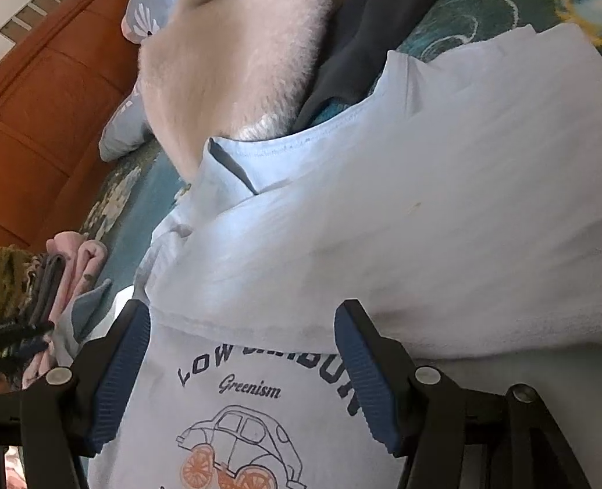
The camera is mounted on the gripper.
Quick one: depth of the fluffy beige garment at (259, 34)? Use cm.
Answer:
26
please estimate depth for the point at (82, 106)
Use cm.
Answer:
100
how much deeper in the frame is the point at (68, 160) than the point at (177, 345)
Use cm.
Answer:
74
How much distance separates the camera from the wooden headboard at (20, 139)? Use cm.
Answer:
84
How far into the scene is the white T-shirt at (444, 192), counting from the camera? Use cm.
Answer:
13
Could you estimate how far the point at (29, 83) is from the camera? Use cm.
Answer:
87
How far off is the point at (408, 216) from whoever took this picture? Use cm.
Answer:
14
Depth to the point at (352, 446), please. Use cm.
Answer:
11
